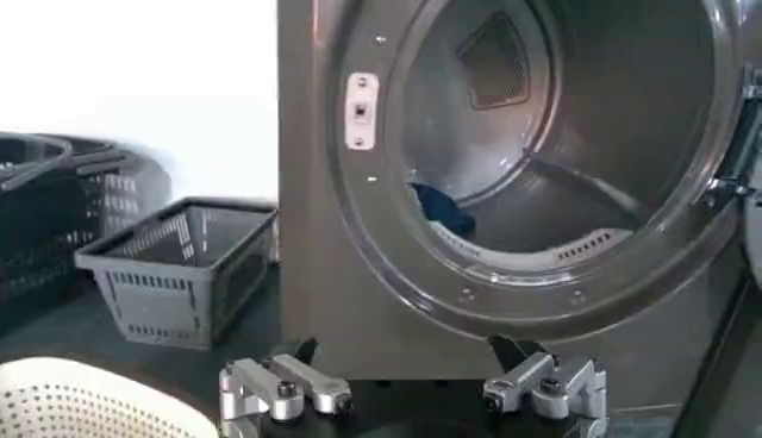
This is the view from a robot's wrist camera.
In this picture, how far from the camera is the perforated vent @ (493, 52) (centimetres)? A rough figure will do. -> 9
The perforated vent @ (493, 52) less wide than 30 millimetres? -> yes
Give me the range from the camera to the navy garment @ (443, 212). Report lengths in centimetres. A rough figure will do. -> 9
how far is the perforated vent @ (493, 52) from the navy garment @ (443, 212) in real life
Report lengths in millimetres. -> 37
